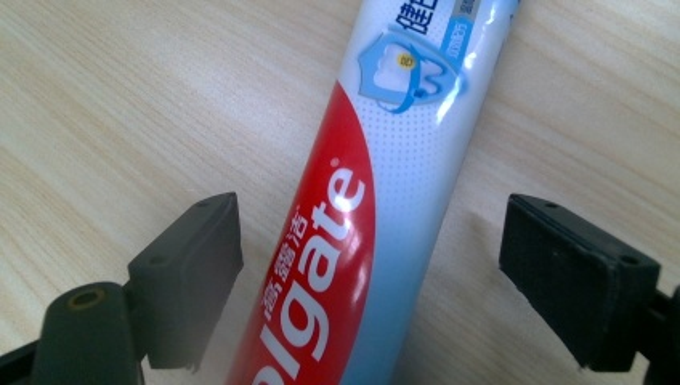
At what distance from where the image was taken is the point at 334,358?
3.02 inches

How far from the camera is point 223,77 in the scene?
0.129m

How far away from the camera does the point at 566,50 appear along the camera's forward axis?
12.6cm

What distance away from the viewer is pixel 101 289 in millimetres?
62

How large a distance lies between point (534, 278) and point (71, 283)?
0.455 feet

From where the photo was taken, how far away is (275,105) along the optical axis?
12.5 centimetres

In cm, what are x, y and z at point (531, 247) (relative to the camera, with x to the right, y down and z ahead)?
(4.4, 1.3, 7.9)

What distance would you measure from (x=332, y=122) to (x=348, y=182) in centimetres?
1.9

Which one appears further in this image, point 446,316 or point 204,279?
point 446,316

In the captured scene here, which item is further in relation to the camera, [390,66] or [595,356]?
[390,66]

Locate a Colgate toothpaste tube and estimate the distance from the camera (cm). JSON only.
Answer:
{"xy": [377, 199], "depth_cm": 8.7}

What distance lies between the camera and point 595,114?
0.121 meters

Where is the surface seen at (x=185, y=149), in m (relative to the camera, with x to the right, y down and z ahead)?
(-0.055, -0.015, 0.123)

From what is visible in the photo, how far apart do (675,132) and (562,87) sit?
0.040 metres

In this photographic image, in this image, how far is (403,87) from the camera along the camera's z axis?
0.323 ft

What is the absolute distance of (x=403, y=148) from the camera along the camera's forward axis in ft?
0.301

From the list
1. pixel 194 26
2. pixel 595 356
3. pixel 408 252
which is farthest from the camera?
pixel 194 26

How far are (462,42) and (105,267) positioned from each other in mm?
136
